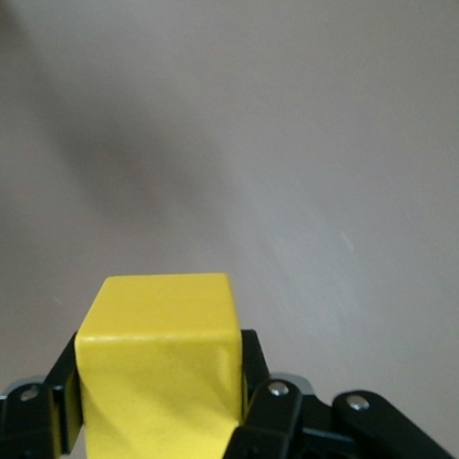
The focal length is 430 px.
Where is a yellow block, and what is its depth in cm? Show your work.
Pixel: (157, 342)
Opposite edges: (78, 366), (241, 366)
Apparent span = 241 - 78 = 163 px
Physical span ~ 4.8 cm
Distance from the camera = focal length * physical span / apparent span = 430 * 4.8 / 163 = 12.7 cm
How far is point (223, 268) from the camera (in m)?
0.409
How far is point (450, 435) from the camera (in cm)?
40.3
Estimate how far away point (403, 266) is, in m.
0.401
